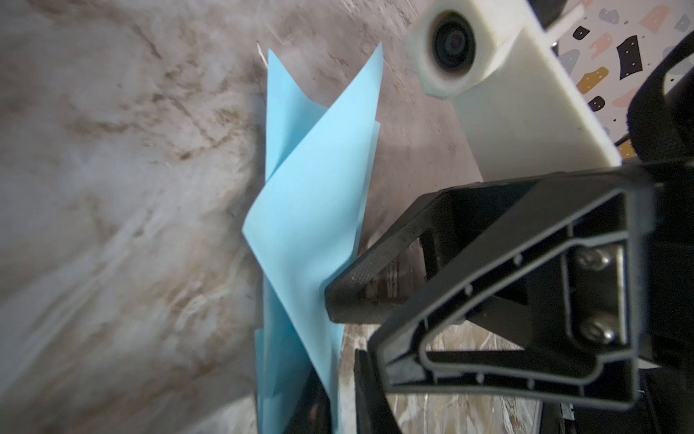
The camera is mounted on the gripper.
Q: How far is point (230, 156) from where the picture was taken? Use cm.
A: About 9.2 cm.
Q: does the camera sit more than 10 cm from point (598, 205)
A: No.
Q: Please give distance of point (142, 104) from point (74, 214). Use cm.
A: About 3.7 cm.
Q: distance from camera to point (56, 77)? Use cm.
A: About 6.5 cm.
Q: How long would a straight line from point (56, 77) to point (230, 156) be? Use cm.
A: About 4.5 cm.
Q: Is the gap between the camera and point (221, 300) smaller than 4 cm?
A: No.
